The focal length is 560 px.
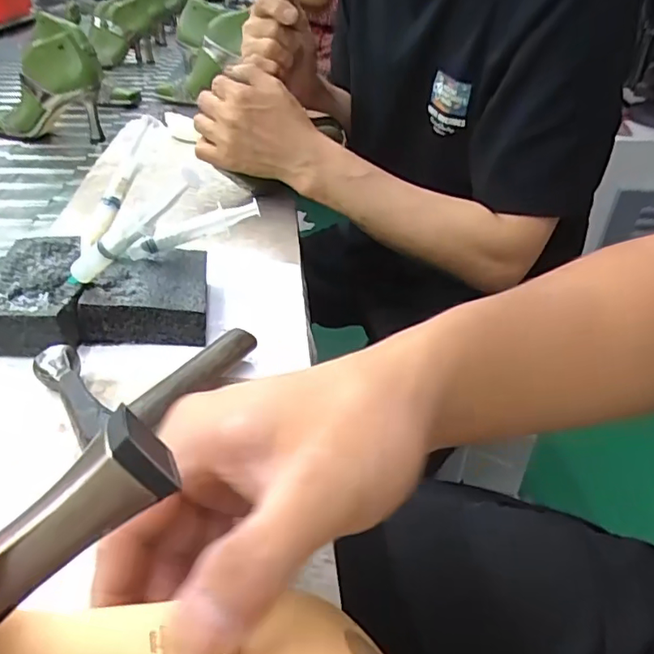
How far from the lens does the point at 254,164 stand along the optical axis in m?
0.575

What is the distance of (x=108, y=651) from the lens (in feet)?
0.509

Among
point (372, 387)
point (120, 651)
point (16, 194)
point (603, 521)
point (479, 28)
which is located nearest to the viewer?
point (120, 651)

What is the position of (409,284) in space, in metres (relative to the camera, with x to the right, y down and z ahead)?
(0.123, -0.063, 0.839)

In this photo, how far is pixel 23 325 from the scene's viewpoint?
366mm

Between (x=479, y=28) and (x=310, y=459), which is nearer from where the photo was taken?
(x=310, y=459)

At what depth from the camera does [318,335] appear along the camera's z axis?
109.1cm

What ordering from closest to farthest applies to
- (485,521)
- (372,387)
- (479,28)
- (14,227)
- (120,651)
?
(120,651), (372,387), (485,521), (479,28), (14,227)

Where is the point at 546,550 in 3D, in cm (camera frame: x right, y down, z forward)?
(15.3, 15.6, 39.0)

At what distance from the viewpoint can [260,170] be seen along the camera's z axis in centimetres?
58.2

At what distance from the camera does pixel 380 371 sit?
211 millimetres

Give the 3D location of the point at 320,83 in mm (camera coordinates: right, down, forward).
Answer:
(-8, -296, 688)

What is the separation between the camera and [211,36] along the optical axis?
37.89 inches

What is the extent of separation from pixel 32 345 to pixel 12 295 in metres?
0.047

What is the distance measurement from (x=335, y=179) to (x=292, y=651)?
1.534ft

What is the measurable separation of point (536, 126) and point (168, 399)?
46.0 cm

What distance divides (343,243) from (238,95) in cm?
35.2

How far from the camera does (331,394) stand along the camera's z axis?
19.8cm

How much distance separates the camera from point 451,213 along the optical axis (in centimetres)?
57.8

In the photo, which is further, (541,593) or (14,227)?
(14,227)

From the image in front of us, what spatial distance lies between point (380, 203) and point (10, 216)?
1.598ft

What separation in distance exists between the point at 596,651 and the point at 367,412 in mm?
261

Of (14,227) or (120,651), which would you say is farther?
(14,227)
